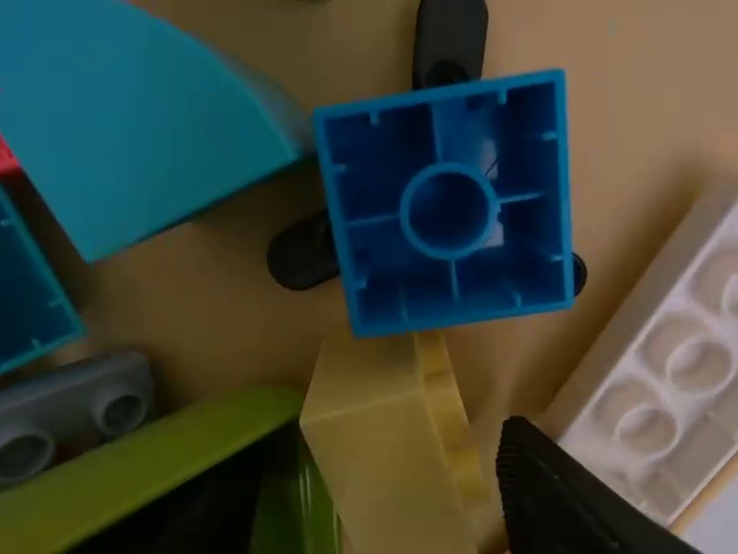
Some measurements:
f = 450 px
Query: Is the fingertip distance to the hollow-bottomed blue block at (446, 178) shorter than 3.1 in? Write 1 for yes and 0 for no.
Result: 1
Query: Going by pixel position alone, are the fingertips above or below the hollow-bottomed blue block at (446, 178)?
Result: below
